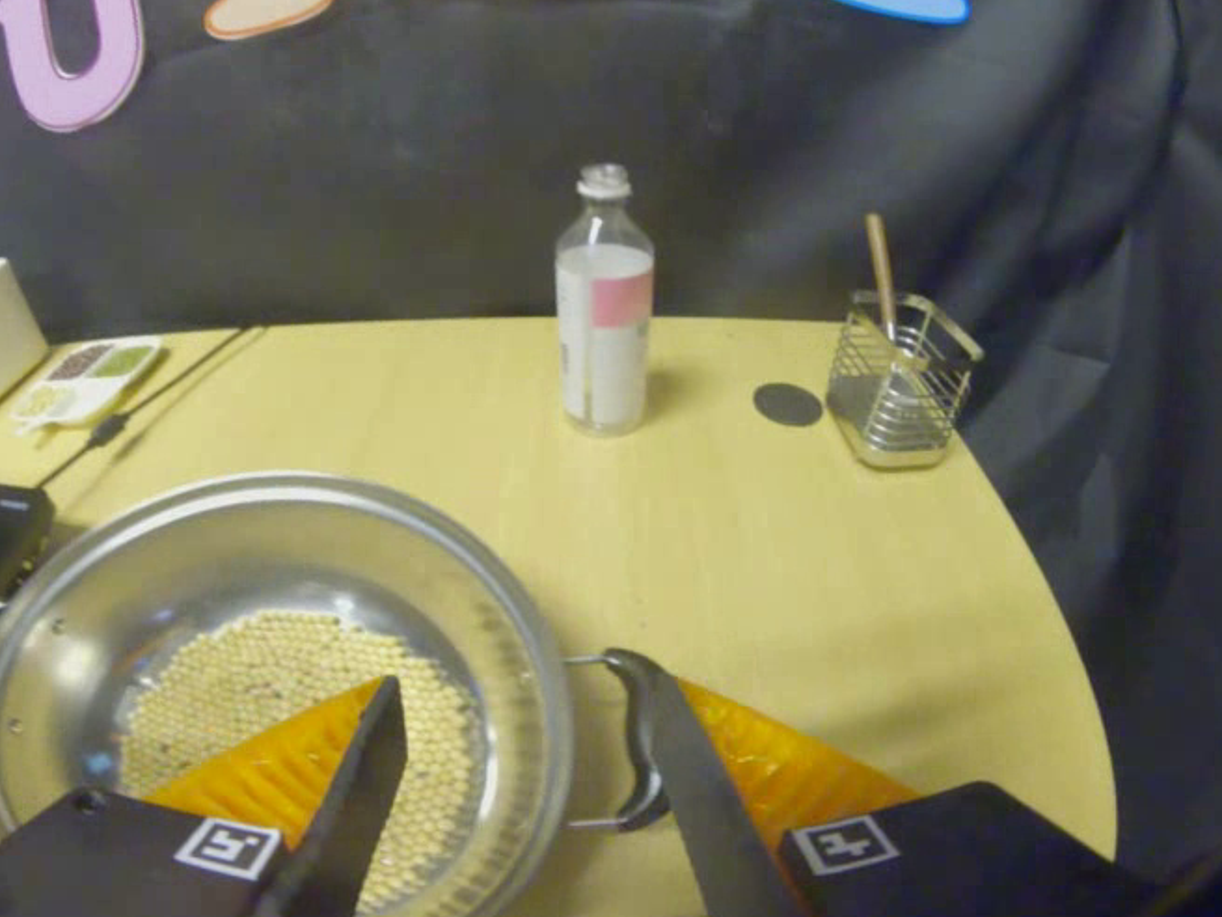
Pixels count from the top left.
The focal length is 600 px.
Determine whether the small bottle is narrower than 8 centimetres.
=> Yes.
